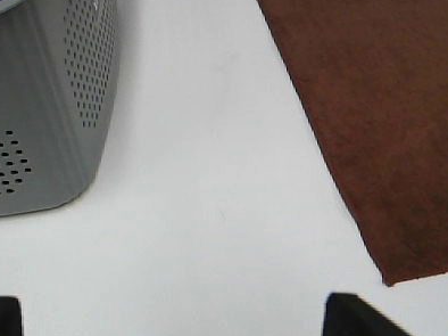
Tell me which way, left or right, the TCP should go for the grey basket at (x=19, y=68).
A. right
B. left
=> B
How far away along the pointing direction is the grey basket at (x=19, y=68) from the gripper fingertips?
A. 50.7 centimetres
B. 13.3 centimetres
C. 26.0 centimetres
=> C
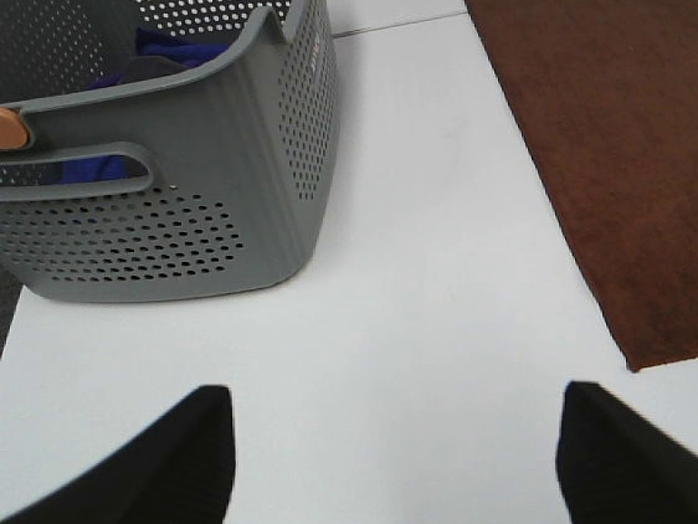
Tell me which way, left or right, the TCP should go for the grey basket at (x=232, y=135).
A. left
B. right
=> A
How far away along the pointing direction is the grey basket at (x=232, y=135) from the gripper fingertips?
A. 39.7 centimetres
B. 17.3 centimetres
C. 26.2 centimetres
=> C
